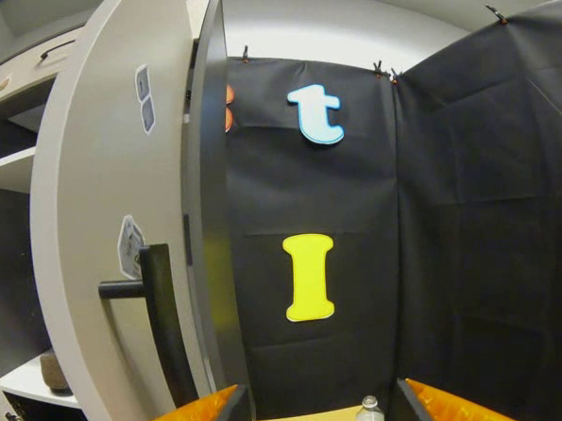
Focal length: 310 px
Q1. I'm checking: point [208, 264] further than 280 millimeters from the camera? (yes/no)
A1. Yes

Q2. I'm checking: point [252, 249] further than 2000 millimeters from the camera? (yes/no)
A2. No

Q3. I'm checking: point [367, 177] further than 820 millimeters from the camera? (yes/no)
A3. Yes

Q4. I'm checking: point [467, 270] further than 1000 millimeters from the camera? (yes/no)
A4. No

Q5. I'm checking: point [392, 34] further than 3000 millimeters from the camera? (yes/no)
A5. No

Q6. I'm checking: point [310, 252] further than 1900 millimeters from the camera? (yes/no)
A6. No

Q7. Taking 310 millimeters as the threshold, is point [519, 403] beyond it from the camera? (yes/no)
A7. Yes

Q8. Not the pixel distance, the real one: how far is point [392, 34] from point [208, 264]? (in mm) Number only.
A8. 1516

